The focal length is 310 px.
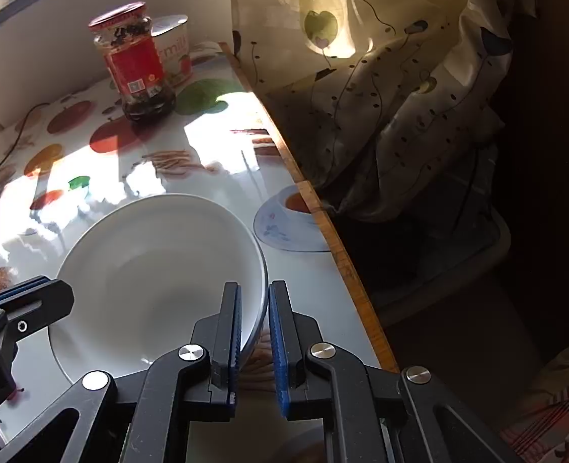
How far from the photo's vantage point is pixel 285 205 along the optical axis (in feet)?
0.729

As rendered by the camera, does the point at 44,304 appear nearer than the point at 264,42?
Yes

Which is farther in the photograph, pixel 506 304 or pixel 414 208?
pixel 506 304

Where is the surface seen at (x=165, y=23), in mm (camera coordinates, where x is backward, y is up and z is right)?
(-319, 273, -151)

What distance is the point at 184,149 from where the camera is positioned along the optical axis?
27.6cm

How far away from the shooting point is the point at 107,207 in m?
0.240

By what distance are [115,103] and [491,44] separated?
0.516 meters

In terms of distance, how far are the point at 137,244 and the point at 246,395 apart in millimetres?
101

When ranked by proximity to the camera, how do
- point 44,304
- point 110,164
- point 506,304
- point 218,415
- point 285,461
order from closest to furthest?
point 218,415 < point 44,304 < point 285,461 < point 110,164 < point 506,304

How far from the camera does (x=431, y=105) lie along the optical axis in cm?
33.1

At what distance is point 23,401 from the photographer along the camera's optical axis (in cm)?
13.6

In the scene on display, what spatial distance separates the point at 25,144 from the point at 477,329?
42.72 inches

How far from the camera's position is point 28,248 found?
0.218m

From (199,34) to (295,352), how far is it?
0.551 metres

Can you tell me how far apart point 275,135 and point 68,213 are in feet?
0.692

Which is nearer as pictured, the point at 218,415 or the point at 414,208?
the point at 218,415

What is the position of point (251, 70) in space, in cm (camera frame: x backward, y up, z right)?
(-41.9, 24.1, -4.5)

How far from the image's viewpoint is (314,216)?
0.215 meters

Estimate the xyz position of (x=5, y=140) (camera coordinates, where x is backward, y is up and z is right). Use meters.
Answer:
(-0.369, 0.156, -0.498)

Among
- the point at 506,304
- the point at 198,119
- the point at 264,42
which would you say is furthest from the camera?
the point at 506,304

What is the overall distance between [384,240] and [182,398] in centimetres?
50.9

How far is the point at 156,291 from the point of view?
15.4 cm

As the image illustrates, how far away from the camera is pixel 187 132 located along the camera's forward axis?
11.49 inches
